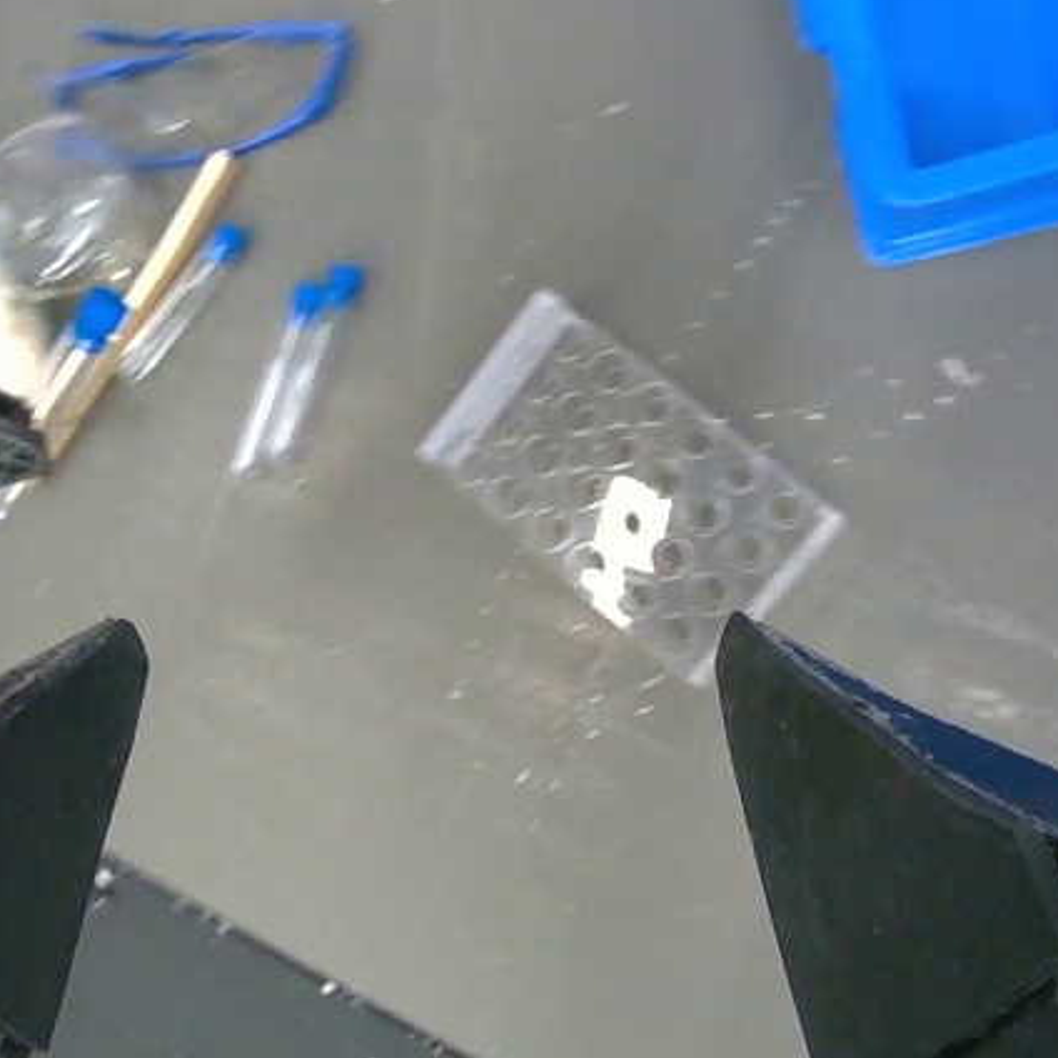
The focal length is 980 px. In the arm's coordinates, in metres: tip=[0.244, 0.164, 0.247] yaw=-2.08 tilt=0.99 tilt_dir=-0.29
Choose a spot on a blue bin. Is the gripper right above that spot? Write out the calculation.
Blue bin: pixel (1039, 56)
Where the gripper would land: (629, 611)
Offset right in the picture ~ 0.143 m
Offset up in the picture ~ 0.191 m
Picture right, in the arm's axes = (cos(yaw), sin(yaw)) = (cos(-2.08), sin(-2.08)) = (-0.487, -0.873)
Picture up, in the arm's axes = (-sin(yaw), cos(yaw)) = (0.873, -0.487)
Move = offset right * picture right + offset up * picture up = 0.143 * (-0.487, -0.873) + 0.191 * (0.873, -0.487) = (0.097, -0.218) m
New position = tip + move = (0.244, 0.164) + (0.097, -0.218) = (0.341, -0.054) m
Distance to move = sqrt(0.097**2 + (-0.218)**2) = 0.239 m
Lined up (within 0.02 m)? 0.239 >= 0.02, so no
